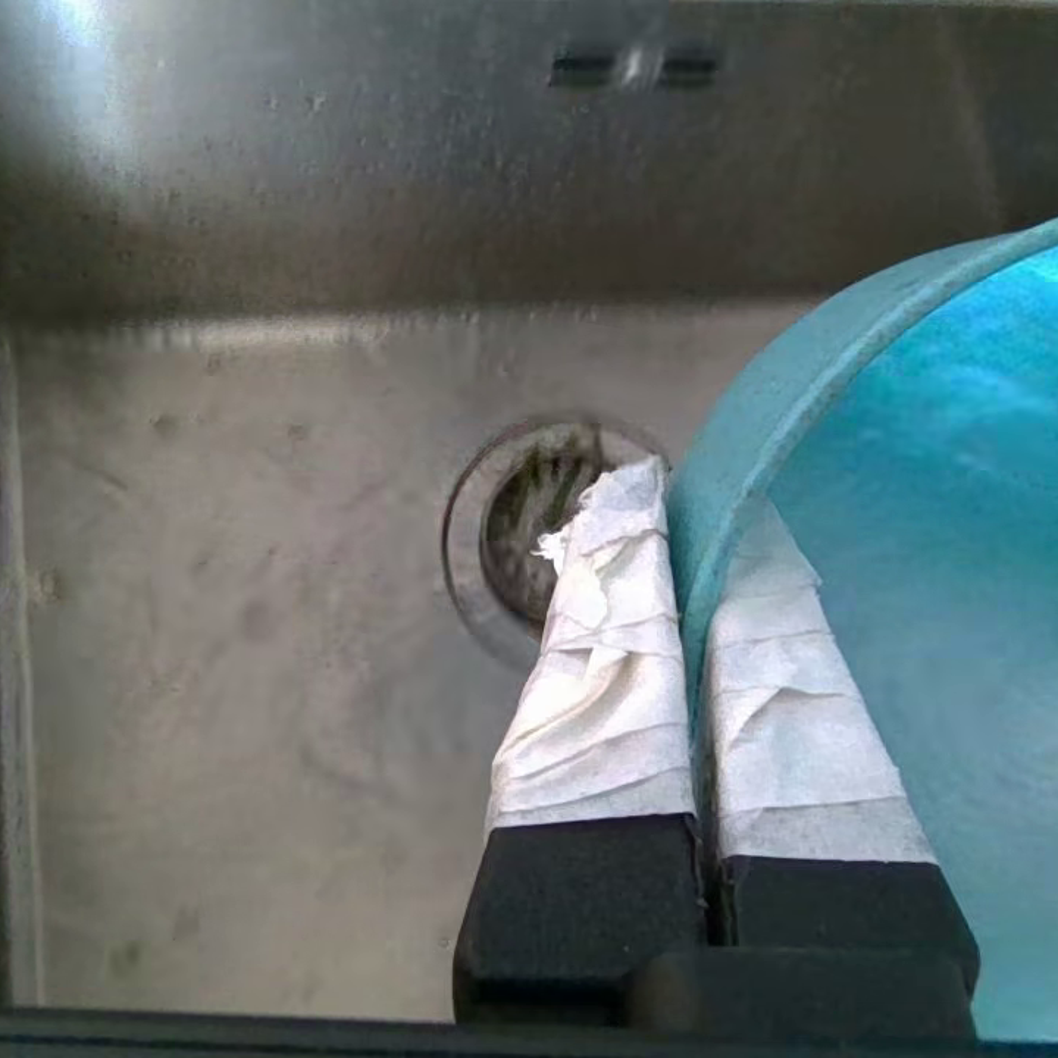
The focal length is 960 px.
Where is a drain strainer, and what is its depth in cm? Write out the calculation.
Location: (525, 479)
Edge pixels: (465, 623), (586, 416)
Size in the image = sqrt((586 - 465)**2 + (623 - 416)**2) = 240 px
Actual size ~ 10.5 cm
Depth = focal length * actual size / size in the image = 960 * 10.5 / 240 = 42.0 cm
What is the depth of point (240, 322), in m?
0.390
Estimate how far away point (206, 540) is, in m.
0.388
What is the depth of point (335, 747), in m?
0.389
